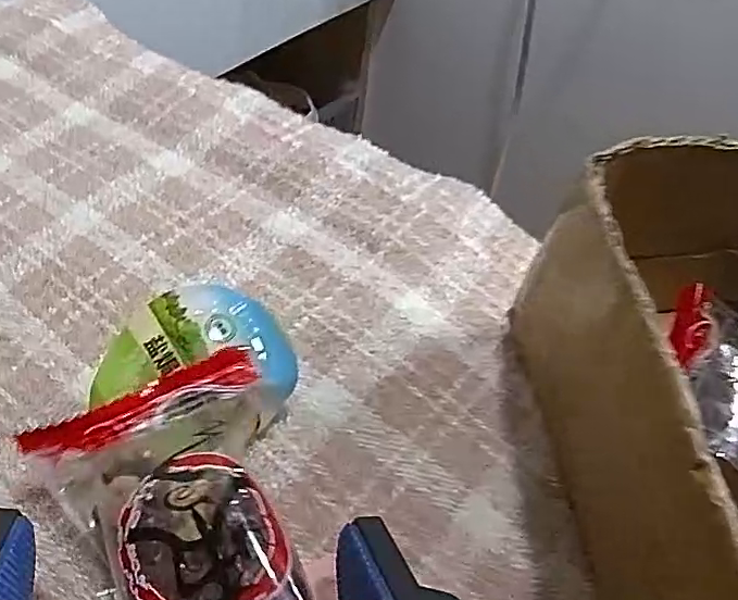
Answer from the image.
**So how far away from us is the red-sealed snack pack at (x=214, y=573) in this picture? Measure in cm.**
roughly 10.7 centimetres

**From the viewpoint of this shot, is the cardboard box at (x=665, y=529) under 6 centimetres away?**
nope

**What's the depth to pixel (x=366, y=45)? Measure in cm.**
roughly 68.3 centimetres

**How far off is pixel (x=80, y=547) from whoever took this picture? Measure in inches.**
roughly 5.2 inches

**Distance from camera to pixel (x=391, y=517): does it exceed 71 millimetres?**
yep

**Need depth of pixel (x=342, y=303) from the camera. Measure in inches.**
roughly 7.3 inches

